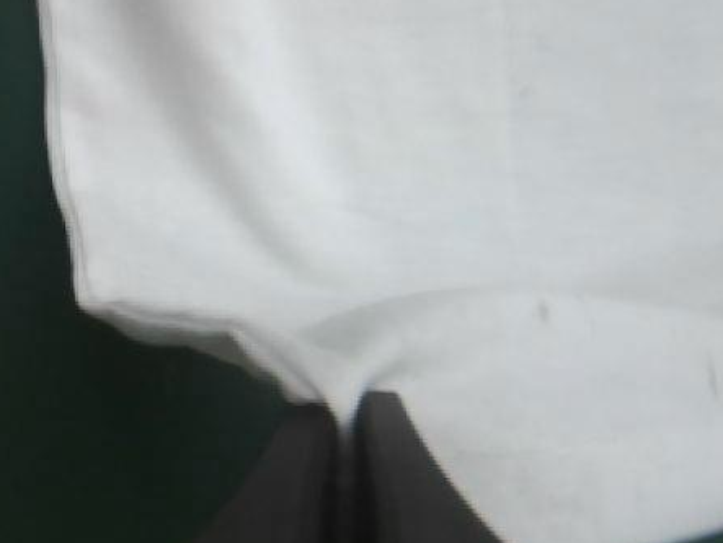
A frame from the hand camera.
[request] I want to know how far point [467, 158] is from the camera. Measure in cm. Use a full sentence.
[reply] Relative to the camera, point [467, 158] sits at a depth of 21.5 centimeters.
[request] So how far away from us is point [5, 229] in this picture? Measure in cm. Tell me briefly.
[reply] The depth at point [5, 229] is 20.5 centimeters.
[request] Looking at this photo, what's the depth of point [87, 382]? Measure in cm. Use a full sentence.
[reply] The estimated depth of point [87, 382] from the camera is 21.7 centimeters.
